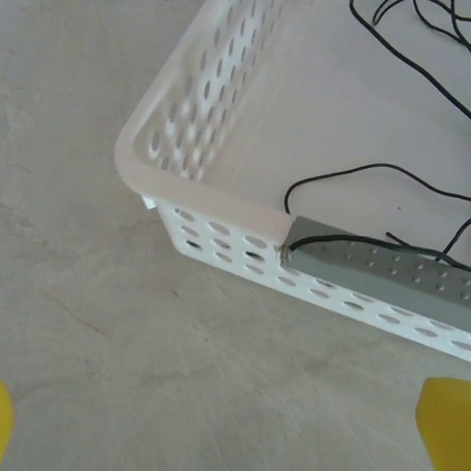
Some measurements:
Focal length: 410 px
What is the separation between the fingertips and the grey strip near column 423, row 283, in cm? 6.4
The gripper needs to line up with the white basket near column 187, row 186; what side-to-side move does that take, in cm? 0.8 left
Estimate depth: the white basket near column 187, row 186. In cm, please. 12.8
